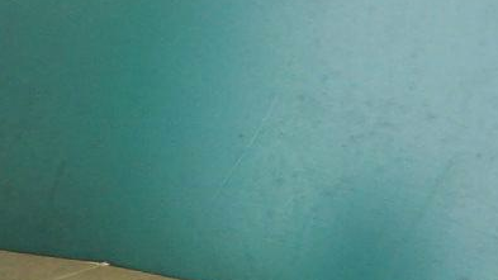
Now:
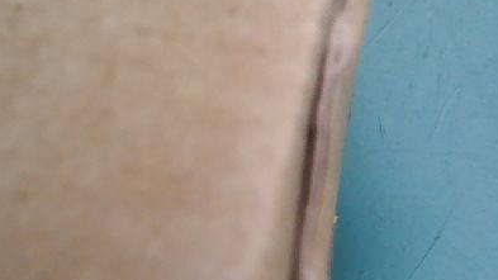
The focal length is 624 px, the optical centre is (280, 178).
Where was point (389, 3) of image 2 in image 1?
[241, 137]
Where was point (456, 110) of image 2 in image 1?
[316, 232]
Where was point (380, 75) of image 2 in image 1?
[241, 205]
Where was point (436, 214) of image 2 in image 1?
out of view
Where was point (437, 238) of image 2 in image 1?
out of view
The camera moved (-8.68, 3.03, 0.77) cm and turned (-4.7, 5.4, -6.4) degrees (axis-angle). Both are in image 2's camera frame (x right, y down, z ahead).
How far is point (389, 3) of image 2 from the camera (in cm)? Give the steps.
Match in image 1: (241, 137)
Lens distortion: small
Without the rotation = (241, 137) rotated by (4.7, -5.4, 6.4) degrees = (189, 77)
Shift in x = 189 - 389 = -200 px
Pixels from centre = 189 - 280 = -91 px
Depth = (focal length * move right - pixels from centre * move ahead) / shift = (624 * (-8.68) - (-91) * 0.77) / (-200) = (-5416.32 - (-70.07)) / (-200) = -5346.25 / (-200) = 26.7 cm
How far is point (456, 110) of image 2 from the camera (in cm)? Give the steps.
Match in image 1: (316, 232)
Lens distortion: small
Without the rotation = (316, 232) rotated by (4.7, -5.4, 6.4) degrees = (254, 181)
Shift in x = 254 - 456 = -202 px
Pixels from centre = 254 - 280 = -26 px
Depth = (focal length * move right - pixels from centre * move ahead) / shift = (624 * (-8.68) - (-26) * 0.77) / (-202) = (-5416.32 - (-20.02)) / (-202) = -5396.3 / (-202) = 26.7 cm
